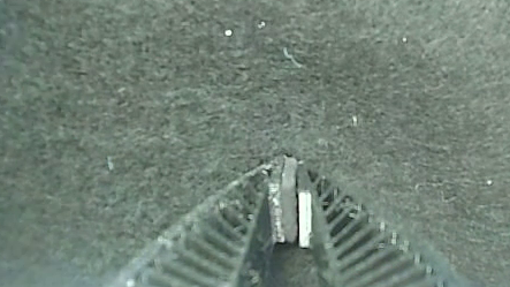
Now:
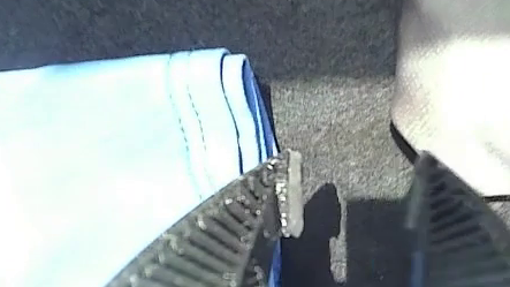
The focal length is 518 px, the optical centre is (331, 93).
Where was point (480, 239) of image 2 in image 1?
on the gripper
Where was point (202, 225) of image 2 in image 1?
on the gripper
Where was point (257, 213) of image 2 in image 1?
on the gripper
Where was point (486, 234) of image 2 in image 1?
on the gripper
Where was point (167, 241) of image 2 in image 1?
on the gripper
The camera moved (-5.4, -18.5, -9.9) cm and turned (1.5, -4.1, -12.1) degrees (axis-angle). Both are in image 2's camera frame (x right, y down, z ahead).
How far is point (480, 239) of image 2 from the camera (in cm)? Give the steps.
Match in image 1: it moves with the camera, so can't triangulate
Depth by eye ≈ 10.1 cm
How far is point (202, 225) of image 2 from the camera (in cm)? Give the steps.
Match in image 1: it moves with the camera, so can't triangulate
Depth by eye ≈ 10.4 cm
